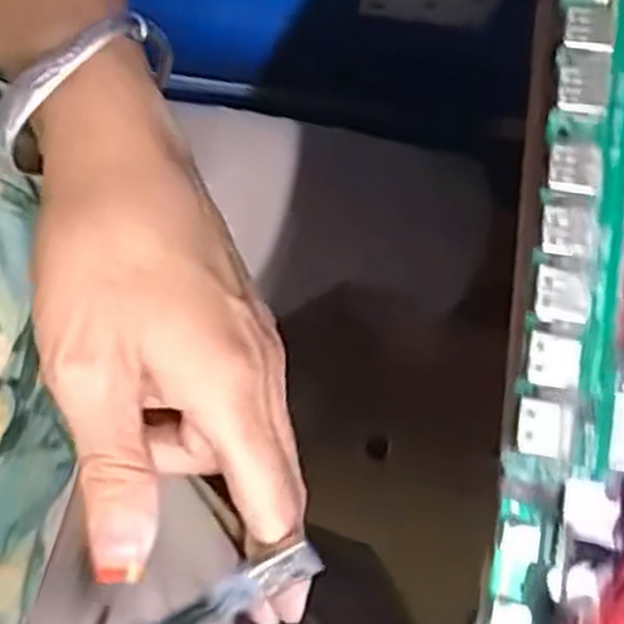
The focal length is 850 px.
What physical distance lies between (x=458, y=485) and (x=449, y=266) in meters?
0.428

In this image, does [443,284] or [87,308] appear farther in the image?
[443,284]

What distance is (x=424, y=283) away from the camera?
22.53 inches

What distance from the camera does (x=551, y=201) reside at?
242 mm

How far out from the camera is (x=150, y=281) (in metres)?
0.207

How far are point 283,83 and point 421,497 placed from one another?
0.461m

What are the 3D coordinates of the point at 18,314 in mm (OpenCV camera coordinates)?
(-138, 1, 393)

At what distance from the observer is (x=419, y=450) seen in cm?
93.0

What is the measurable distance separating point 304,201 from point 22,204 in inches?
8.10

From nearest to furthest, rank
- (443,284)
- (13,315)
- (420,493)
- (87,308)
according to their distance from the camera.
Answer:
(87,308) < (13,315) < (443,284) < (420,493)

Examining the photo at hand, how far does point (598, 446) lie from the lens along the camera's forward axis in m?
0.236

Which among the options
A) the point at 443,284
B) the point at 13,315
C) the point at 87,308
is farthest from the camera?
the point at 443,284

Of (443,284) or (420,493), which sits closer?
(443,284)

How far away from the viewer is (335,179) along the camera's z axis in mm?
554

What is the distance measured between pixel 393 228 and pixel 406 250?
0.052ft

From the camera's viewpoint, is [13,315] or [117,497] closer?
[117,497]

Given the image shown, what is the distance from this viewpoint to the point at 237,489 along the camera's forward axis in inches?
8.77

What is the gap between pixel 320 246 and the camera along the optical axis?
1.885 feet

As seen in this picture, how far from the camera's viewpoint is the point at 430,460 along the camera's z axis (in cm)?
92.8

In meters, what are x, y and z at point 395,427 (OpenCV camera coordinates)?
(0.087, 0.123, 0.939)

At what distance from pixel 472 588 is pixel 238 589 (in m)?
0.718

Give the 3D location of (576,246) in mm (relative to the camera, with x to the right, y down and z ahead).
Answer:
(72, -18, 238)

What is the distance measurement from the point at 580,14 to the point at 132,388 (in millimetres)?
166
